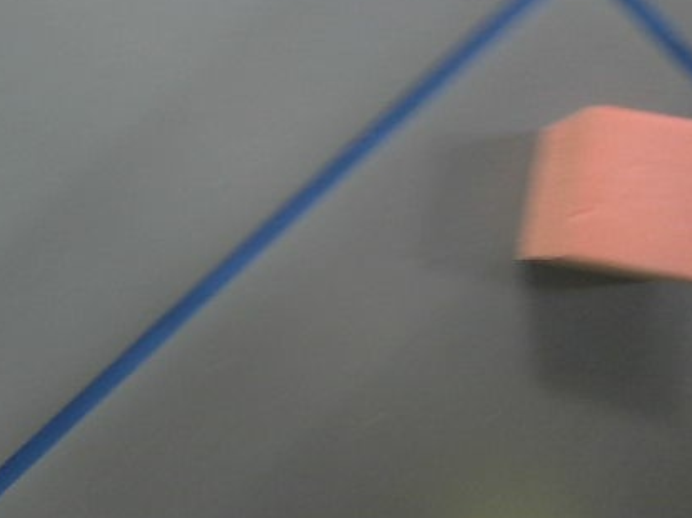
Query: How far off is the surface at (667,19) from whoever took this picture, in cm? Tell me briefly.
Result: Approximately 39.2cm.
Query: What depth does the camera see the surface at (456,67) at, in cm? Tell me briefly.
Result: The depth is 39.0cm.
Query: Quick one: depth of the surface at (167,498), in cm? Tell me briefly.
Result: Estimated at 38.4cm.
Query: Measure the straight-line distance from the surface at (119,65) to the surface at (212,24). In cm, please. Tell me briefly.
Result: About 5.2cm.
